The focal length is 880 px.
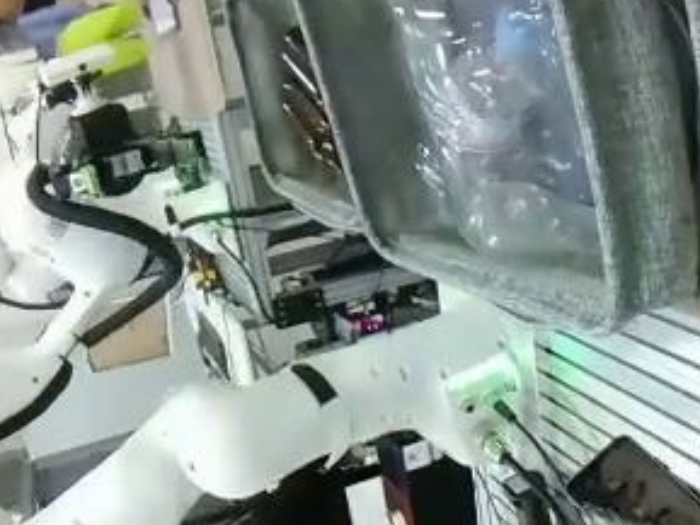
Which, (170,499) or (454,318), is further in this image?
(454,318)

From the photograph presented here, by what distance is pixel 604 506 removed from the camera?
0.67 m

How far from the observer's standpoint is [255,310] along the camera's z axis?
2.45m

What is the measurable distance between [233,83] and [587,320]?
1964mm

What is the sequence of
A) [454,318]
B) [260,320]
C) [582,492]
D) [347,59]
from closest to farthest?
[347,59]
[582,492]
[454,318]
[260,320]

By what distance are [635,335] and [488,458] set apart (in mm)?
289

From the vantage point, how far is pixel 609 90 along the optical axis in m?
0.36

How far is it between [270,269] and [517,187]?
1873mm

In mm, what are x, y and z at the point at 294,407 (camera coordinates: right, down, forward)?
(-57, 148, 891)

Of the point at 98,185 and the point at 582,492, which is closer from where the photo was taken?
the point at 582,492

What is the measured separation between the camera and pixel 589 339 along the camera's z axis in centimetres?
83.0

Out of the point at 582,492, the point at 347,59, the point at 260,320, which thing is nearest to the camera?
the point at 347,59

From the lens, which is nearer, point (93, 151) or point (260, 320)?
point (93, 151)

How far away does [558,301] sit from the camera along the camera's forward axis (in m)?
0.45

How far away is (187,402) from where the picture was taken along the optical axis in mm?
870

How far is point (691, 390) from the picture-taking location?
0.70 m

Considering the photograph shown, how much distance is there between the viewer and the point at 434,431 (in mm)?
968

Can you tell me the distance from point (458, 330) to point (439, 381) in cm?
6.2

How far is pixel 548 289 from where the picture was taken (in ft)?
1.51

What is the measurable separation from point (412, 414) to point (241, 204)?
1405mm

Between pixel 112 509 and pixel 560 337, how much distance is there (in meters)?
0.48

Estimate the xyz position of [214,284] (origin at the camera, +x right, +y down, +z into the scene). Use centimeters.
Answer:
(-38.8, 6.0, 250.0)

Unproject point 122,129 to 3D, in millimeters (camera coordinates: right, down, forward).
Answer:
(-225, -135, 851)
